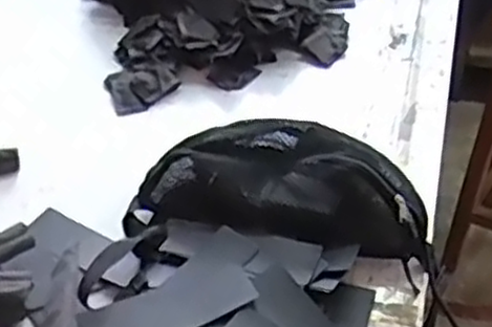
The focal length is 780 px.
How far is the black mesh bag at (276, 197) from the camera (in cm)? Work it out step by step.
Edges: (138, 189), (428, 217)
True size ≈ 29.1 cm
Size in the image = √((428 - 138)² + (217 - 189)²) = 291 px
Distance from the camera = focal length × true size / size in the image = 780 × 29.1 / 291 = 78.0 cm
